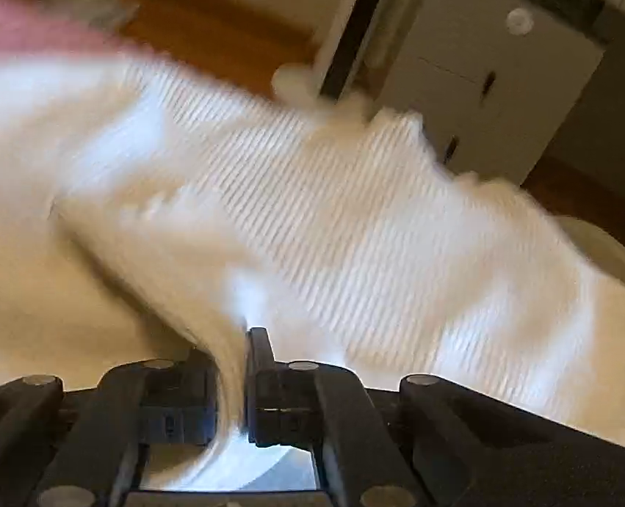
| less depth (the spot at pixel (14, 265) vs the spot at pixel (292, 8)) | spot at pixel (14, 265) |
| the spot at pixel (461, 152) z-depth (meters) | 1.2 |
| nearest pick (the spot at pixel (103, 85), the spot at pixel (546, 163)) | spot at pixel (103, 85) |
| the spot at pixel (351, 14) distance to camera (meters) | 1.2 |
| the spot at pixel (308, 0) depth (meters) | 1.5 |
